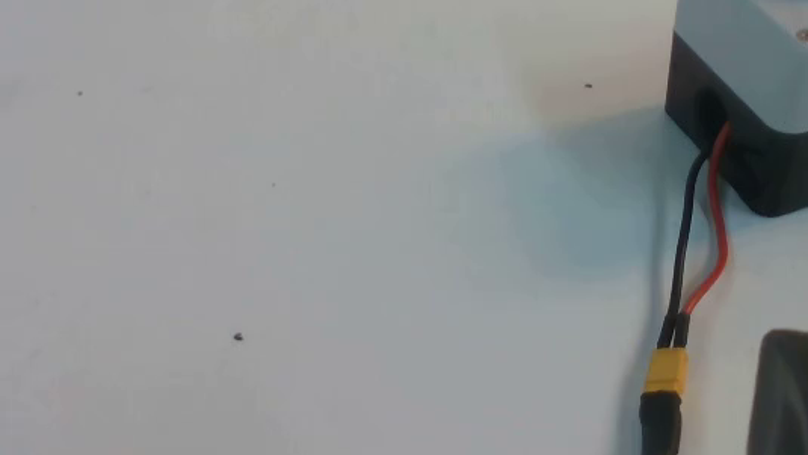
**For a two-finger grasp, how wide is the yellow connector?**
1.1 cm.

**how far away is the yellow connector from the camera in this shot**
25.6 cm.

